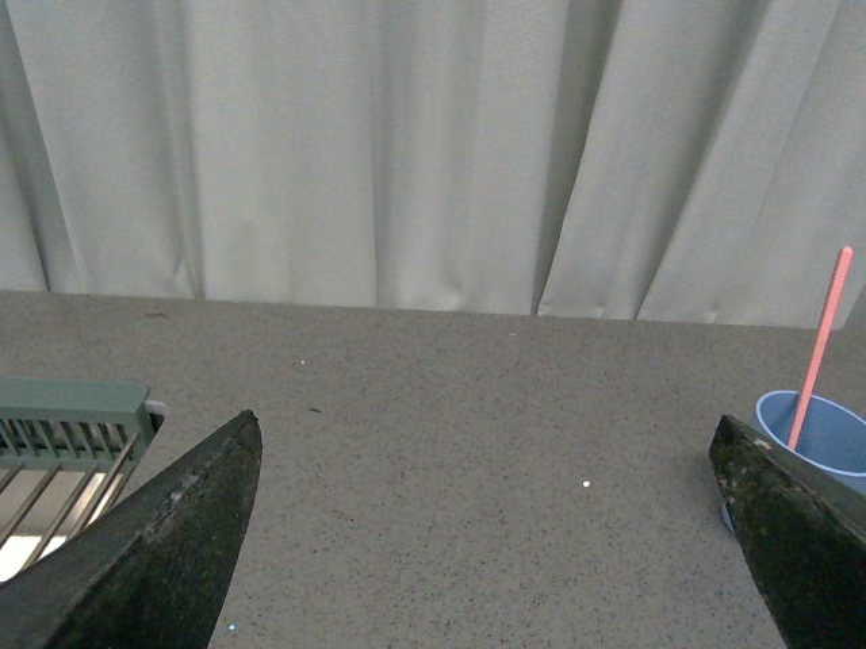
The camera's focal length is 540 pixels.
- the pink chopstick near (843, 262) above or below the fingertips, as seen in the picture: above
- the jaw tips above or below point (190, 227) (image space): below
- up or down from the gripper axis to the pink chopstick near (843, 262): down
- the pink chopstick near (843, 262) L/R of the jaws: right
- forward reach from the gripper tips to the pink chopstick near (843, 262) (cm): 24.6
